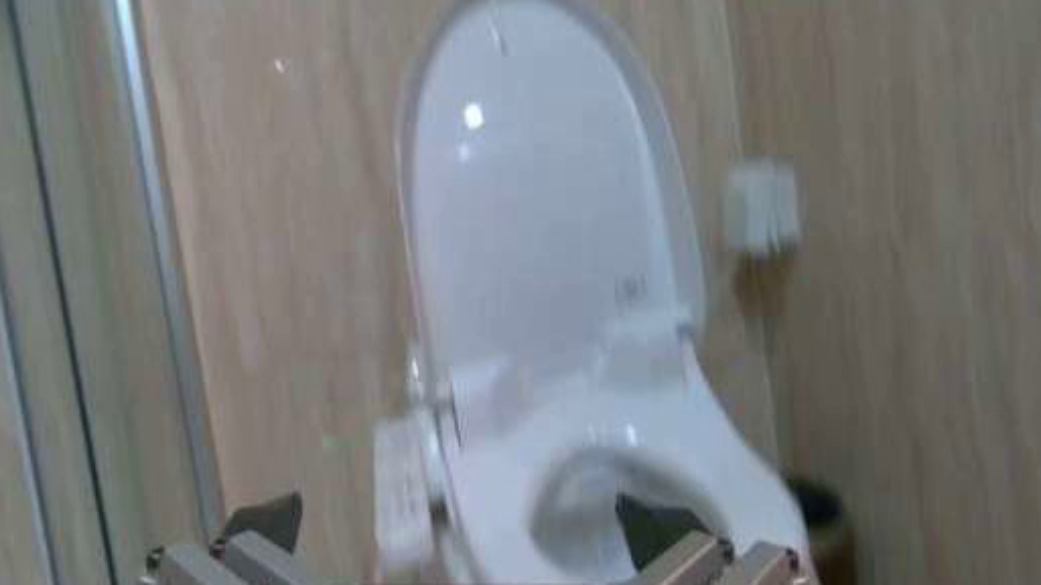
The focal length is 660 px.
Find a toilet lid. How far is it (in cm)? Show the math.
Pixel: (548, 222)
Edge pixels: (403, 197), (676, 155)
Size in pixels = √((676 - 403)² + (197 - 155)²) = 276 px
Real size ≈ 38.4 cm
Depth = focal length × real size / size in pixels = 660 × 38.4 / 276 = 91.8 cm
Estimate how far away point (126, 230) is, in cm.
115.3
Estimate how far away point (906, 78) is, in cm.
86.3
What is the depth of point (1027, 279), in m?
0.735
